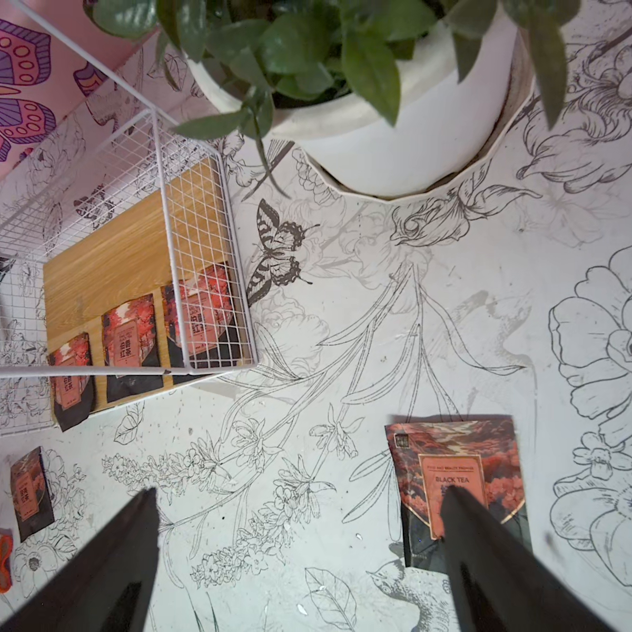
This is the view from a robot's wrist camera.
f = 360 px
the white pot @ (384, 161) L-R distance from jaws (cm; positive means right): 4.4
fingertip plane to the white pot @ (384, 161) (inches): 5.6
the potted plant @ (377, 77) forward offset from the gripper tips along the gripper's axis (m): 0.040
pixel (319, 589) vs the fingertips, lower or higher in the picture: lower
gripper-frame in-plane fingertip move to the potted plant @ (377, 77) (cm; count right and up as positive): [1.8, 9.6]
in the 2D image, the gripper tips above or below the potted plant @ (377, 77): below
